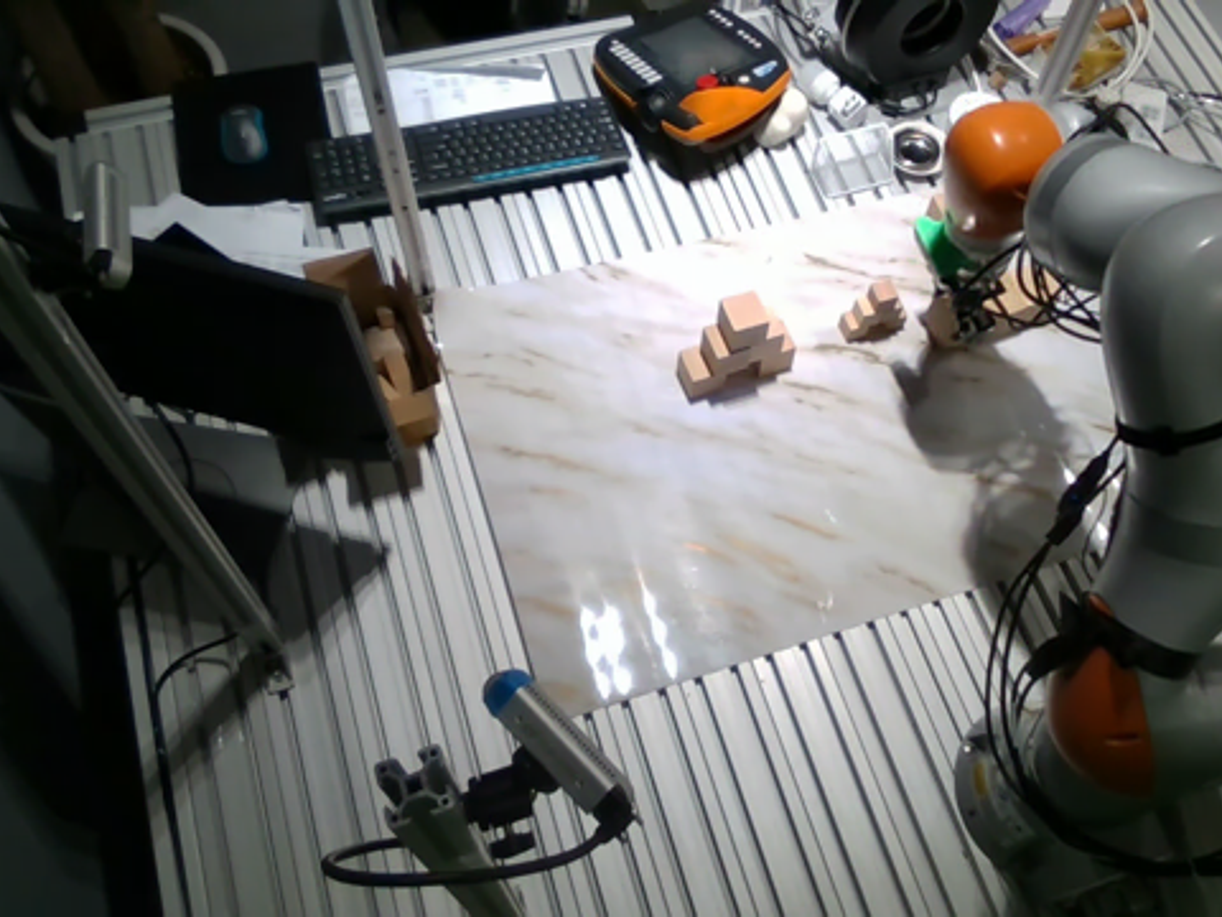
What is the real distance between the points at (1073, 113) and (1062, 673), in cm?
58.8
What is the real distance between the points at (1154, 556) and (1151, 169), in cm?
32.9
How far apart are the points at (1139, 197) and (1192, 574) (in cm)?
31.8
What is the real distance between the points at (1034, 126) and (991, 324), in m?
0.34
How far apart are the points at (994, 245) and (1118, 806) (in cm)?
61.1
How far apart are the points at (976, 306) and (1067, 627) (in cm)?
57.4
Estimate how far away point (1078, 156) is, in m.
1.03
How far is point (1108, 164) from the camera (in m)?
1.00
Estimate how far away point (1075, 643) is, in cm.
98.1
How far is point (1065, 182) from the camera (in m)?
1.03
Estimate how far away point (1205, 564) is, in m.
0.91
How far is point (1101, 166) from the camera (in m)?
1.00
